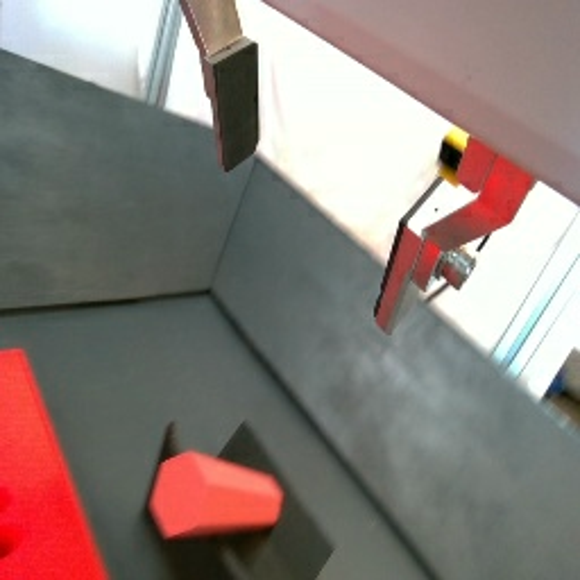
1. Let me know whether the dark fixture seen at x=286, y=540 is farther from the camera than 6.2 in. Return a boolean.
True
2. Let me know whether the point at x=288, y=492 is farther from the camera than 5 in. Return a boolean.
True
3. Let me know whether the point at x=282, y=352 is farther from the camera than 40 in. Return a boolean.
False
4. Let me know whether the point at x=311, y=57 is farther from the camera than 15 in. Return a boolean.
True
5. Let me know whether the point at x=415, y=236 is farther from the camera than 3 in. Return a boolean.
True
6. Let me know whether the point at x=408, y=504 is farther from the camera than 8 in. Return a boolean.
True
